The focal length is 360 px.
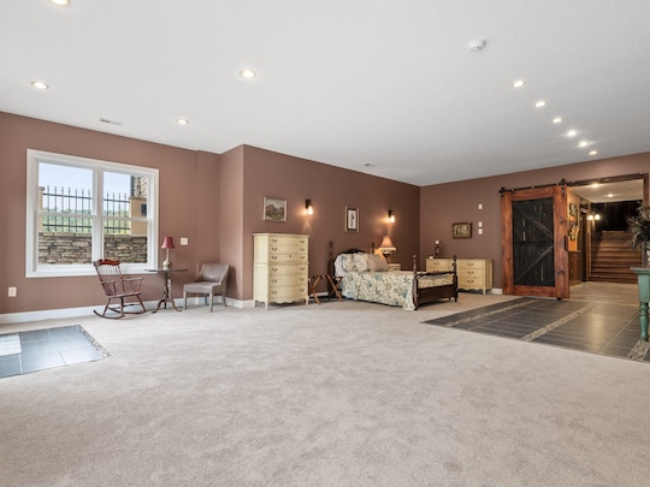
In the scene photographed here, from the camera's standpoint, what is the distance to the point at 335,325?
4.72m

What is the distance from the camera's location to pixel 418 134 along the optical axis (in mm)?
5738

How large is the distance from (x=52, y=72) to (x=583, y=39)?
5.13 metres

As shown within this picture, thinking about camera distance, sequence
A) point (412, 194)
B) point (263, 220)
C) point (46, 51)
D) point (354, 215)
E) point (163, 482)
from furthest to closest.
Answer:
point (412, 194) → point (354, 215) → point (263, 220) → point (46, 51) → point (163, 482)

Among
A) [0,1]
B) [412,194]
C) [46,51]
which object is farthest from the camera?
[412,194]

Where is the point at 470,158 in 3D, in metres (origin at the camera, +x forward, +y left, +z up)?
(7.15, -2.82, 1.67)

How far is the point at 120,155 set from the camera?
5.61 m

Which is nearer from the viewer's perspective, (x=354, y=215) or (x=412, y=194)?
(x=354, y=215)

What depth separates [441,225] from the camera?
9.62 m

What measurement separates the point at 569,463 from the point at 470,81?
11.8 feet

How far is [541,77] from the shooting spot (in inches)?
153

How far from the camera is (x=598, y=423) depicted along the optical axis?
7.05ft

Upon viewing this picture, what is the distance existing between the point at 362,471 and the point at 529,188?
8135mm

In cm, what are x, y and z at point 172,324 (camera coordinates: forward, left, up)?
(466, 205, -108)

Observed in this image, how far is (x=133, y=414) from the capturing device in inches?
82.9

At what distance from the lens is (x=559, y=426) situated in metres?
2.11

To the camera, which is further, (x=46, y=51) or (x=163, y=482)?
(x=46, y=51)

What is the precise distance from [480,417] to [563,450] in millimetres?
420

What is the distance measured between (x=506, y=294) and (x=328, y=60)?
694 centimetres

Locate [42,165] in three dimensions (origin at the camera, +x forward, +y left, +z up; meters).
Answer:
(4.98, 4.15, 1.15)

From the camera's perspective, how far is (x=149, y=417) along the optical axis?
81.3 inches

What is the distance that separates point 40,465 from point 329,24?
3442 mm

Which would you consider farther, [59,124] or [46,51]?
[59,124]
